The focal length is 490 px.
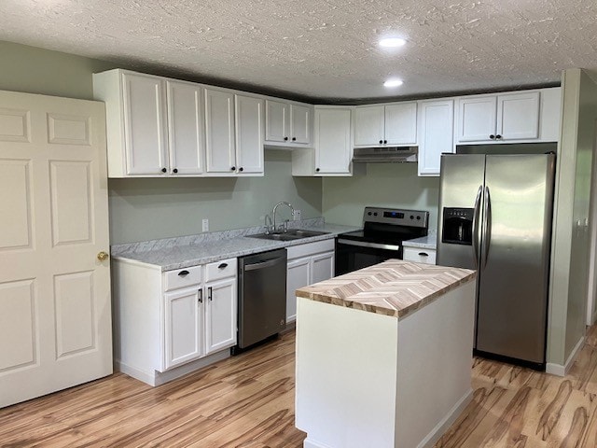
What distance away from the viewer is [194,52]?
10.5 ft

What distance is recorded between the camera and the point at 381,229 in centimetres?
539

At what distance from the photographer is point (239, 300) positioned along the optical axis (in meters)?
3.93

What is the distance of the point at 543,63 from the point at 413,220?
7.00 feet

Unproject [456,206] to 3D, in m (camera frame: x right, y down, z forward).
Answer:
(1.29, -0.14, 4.00)

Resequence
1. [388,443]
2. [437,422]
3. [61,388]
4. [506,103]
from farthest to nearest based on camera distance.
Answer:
1. [506,103]
2. [61,388]
3. [437,422]
4. [388,443]

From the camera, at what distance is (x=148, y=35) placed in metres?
2.79

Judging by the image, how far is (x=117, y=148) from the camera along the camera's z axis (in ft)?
11.2

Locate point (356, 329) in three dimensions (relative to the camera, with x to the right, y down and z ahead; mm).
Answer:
(285, 514, 2391)

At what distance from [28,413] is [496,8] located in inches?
138

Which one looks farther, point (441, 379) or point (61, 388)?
point (61, 388)

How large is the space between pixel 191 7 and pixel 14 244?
187 cm

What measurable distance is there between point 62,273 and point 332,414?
80.4 inches

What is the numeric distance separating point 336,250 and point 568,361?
2.27 m

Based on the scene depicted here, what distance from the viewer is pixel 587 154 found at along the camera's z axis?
12.9 ft

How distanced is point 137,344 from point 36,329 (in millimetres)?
679

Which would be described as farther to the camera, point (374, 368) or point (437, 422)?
point (437, 422)

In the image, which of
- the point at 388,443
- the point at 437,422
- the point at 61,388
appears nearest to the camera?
the point at 388,443

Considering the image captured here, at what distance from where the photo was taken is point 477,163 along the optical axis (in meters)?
3.88

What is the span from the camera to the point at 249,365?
3.85 m

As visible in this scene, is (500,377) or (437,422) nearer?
(437,422)

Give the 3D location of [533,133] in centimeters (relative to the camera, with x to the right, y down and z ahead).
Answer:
(194, -75, 405)

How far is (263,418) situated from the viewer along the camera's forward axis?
9.95ft
